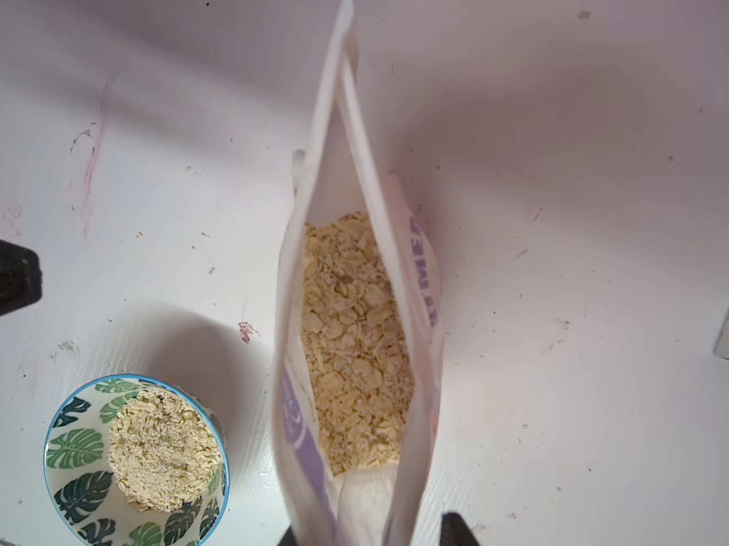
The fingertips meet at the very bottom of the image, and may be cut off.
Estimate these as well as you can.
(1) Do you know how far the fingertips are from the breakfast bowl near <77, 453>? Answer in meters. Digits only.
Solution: 0.262
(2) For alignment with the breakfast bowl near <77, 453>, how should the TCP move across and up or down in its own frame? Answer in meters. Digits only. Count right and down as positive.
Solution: [-0.205, 0.101]
